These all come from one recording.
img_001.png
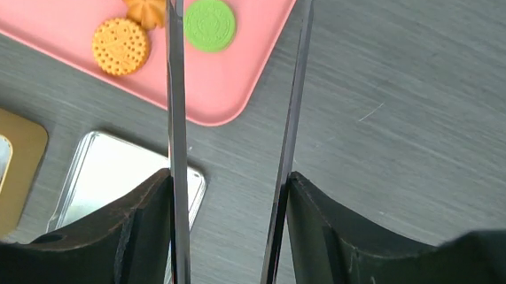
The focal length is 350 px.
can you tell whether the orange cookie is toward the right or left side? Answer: left
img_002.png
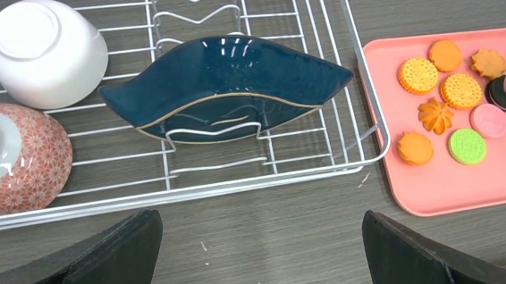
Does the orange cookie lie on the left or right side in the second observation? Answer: right
